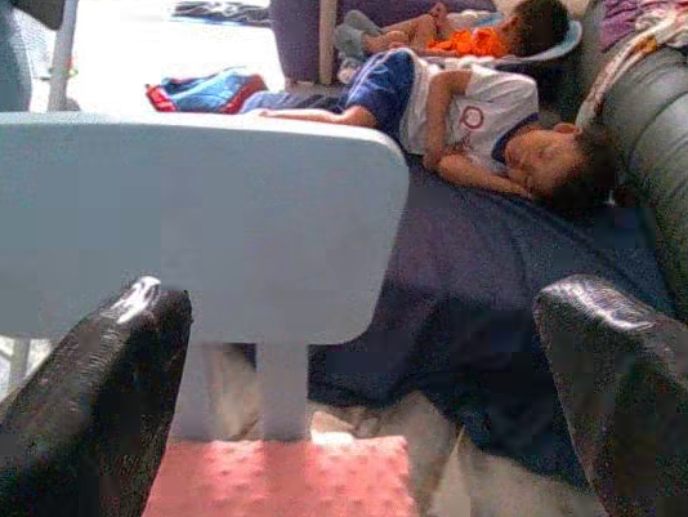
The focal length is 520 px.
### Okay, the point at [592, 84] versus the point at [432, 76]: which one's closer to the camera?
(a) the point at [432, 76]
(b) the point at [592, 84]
a

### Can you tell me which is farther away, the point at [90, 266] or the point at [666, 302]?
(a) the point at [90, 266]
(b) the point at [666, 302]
b

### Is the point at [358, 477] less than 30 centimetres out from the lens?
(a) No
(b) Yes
a

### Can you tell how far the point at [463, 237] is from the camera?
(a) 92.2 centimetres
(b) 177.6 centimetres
a

